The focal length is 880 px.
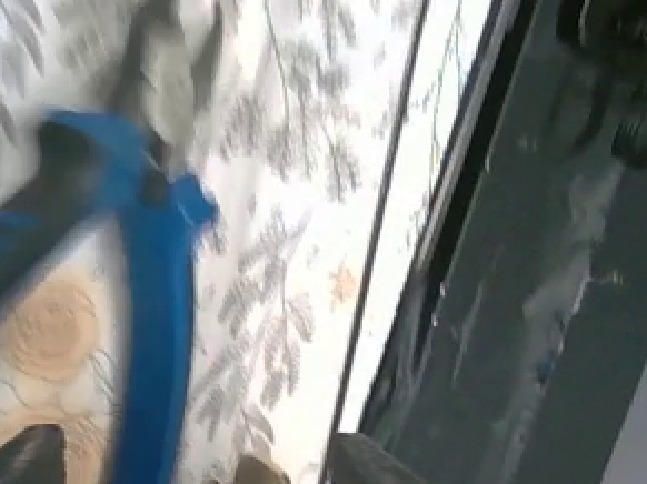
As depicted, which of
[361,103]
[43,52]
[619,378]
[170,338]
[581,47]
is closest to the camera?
[43,52]

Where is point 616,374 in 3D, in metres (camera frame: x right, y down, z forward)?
(0.117, 0.054, 0.366)

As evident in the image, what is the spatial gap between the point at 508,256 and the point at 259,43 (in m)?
0.12

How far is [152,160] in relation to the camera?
0.747 ft

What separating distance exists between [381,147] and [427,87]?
0.93 inches

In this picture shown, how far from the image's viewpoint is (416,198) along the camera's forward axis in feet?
0.94

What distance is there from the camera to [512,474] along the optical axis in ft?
1.13

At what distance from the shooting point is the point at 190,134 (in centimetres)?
23.5

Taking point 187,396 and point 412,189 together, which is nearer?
point 187,396

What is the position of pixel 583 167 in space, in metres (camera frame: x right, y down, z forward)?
(0.090, -0.025, 0.326)

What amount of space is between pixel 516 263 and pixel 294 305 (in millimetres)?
93

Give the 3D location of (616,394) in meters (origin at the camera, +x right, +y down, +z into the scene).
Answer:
(0.119, 0.063, 0.369)

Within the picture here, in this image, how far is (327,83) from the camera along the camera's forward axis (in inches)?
10.12

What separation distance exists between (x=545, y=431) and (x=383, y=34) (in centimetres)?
17.3

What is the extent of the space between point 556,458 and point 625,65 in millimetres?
151

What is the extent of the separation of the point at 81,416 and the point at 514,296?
164mm

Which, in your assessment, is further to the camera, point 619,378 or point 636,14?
point 619,378

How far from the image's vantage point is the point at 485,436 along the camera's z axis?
0.33 meters

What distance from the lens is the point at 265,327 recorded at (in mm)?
263

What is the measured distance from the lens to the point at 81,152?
0.668 feet

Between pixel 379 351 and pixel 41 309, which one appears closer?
pixel 41 309

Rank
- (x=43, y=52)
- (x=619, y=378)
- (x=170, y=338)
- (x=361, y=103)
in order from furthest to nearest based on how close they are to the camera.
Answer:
(x=619, y=378) > (x=361, y=103) > (x=170, y=338) > (x=43, y=52)

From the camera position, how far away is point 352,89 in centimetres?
26.3
